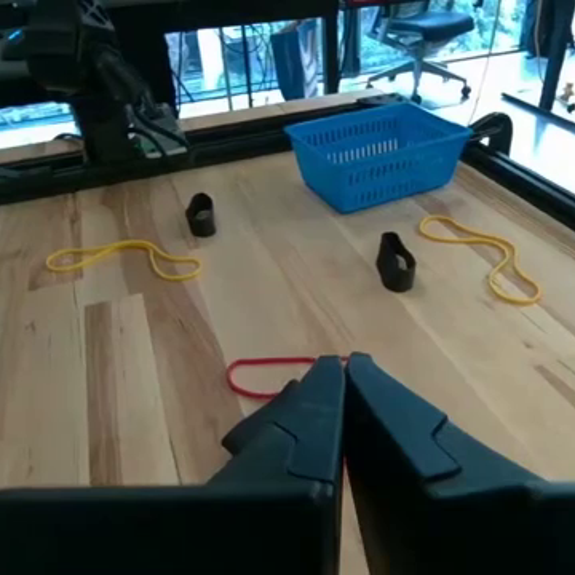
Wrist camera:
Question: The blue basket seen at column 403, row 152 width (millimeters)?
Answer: 163

